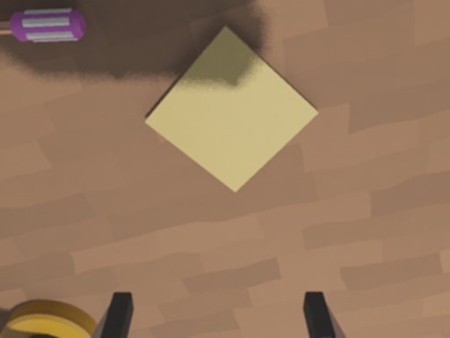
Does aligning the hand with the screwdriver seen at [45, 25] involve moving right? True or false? false
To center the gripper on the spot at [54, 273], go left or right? Pretty sure it's left.
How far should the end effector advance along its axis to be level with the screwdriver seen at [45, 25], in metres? That'd be 0.157 m.
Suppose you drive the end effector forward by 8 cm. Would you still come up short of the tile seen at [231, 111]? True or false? true
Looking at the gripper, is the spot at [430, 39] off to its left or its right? right
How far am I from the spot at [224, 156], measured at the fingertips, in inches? Roughly 6.5 in.
